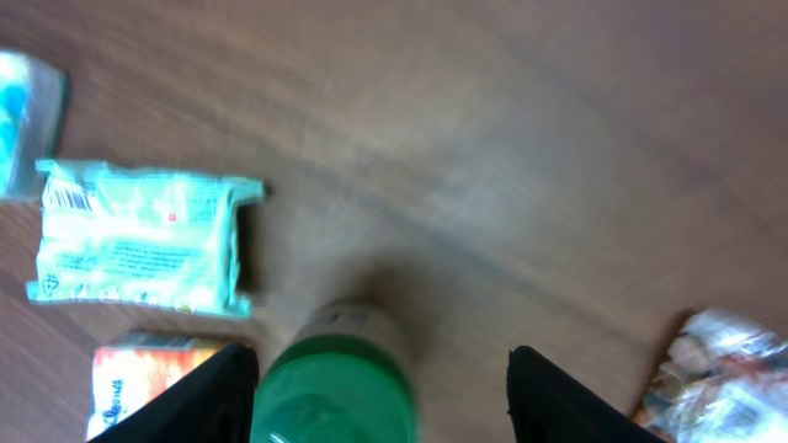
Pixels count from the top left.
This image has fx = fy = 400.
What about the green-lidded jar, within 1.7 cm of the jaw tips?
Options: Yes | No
No
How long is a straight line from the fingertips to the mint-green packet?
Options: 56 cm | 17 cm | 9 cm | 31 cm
17 cm
